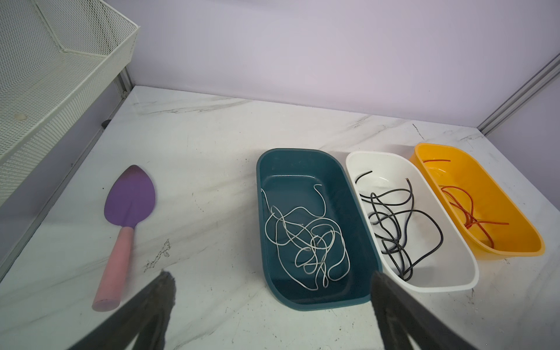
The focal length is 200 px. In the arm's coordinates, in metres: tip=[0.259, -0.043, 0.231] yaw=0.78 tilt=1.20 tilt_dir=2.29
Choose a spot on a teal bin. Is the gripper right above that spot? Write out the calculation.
Teal bin: at (290, 169)
Spot straight below the gripper: (246, 333)
Gap right in the picture ≈ 0.067 m
Gap up in the picture ≈ 0.246 m
Picture right, in the arm's axes = (cos(yaw), sin(yaw)) = (cos(0.78), sin(0.78)) = (0.711, 0.703)
Picture up, in the arm's axes = (-sin(yaw), cos(yaw)) = (-0.703, 0.711)
Move = gap right * picture right + gap up * picture up = 0.067 * (0.711, 0.703) + 0.246 * (-0.703, 0.711) = (-0.125, 0.222) m
Target = tip + move = (0.259, -0.043) + (-0.125, 0.222) = (0.134, 0.179) m
Length of the move = sqrt((-0.125)^2 + 0.222^2) = 0.255 m
Lined up (within 0.02 m)? 0.255 >= 0.02, so no
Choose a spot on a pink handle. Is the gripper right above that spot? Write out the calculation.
Pink handle: at (111, 285)
Spot straight below the gripper: (246, 333)
Gap right in the picture ≈ -0.163 m
Gap up in the picture ≈ 0.039 m
Picture right, in the arm's axes = (cos(yaw), sin(yaw)) = (cos(0.78), sin(0.78)) = (0.711, 0.703)
Picture up, in the arm's axes = (-sin(yaw), cos(yaw)) = (-0.703, 0.711)
Move = gap right * picture right + gap up * picture up = -0.163 * (0.711, 0.703) + 0.039 * (-0.703, 0.711) = (-0.143, -0.087) m
Target = tip + move = (0.259, -0.043) + (-0.143, -0.087) = (0.116, -0.130) m
Length of the move = sqrt((-0.143)^2 + (-0.087)^2) = 0.167 m
Lined up (within 0.02 m)? 0.167 >= 0.02, so no
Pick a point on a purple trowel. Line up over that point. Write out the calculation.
Purple trowel: at (131, 197)
Spot straight below the gripper: (246, 333)
Gap right in the picture ≈ -0.204 m
Gap up in the picture ≈ 0.165 m
Picture right, in the arm's axes = (cos(yaw), sin(yaw)) = (cos(0.78), sin(0.78)) = (0.711, 0.703)
Picture up, in the arm's axes = (-sin(yaw), cos(yaw)) = (-0.703, 0.711)
Move = gap right * picture right + gap up * picture up = -0.204 * (0.711, 0.703) + 0.165 * (-0.703, 0.711) = (-0.261, -0.026) m
Target = tip + move = (0.259, -0.043) + (-0.261, -0.026) = (-0.002, -0.069) m
Length of the move = sqrt((-0.261)^2 + (-0.026)^2) = 0.262 m
Lined up before moving (within 0.02 m)? 0.262 >= 0.02, so no
